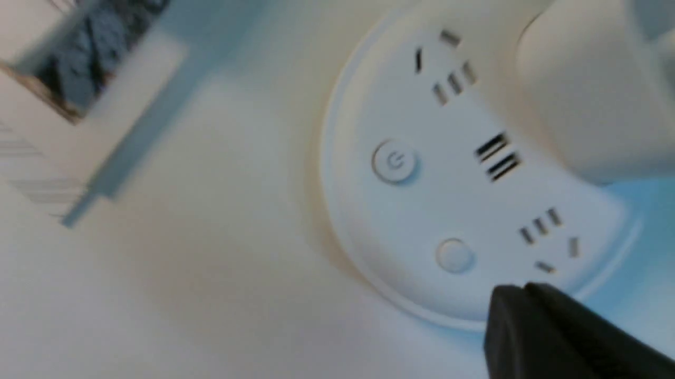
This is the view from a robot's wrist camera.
> If the robot turned its wrist camera as little as possible so that the plain button at pixel x=455, y=255 ended up dead centre, would it turn right or left?
Right.
> In a selfie-style mirrored version of this photo, is the plain button at pixel x=455, y=255 on the right side?
No.
